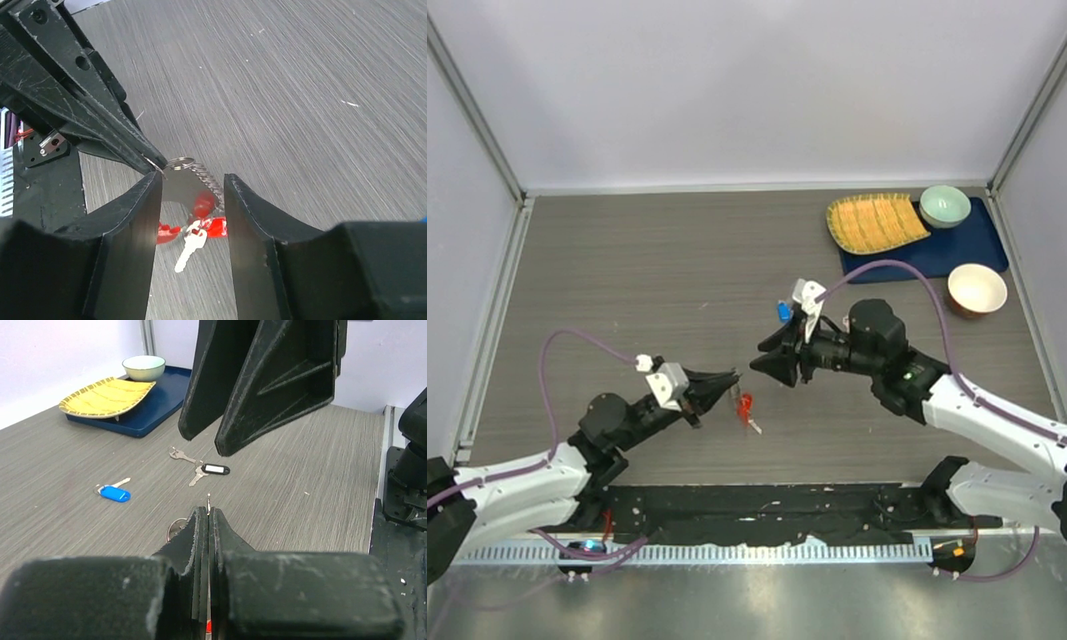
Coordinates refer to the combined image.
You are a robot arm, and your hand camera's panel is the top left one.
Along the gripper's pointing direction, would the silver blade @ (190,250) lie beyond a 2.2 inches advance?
no
